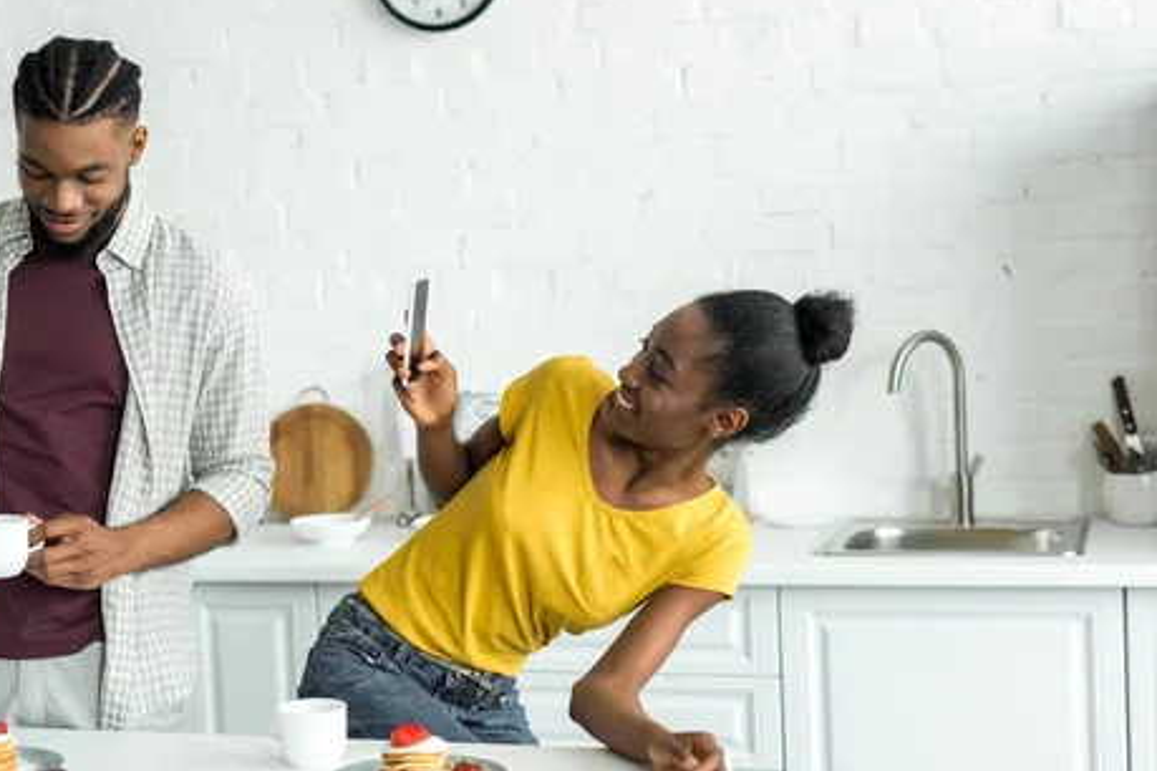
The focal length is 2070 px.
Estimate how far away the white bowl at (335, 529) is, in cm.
423.0
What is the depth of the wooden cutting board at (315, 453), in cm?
458.6
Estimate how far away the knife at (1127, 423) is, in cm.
409.0
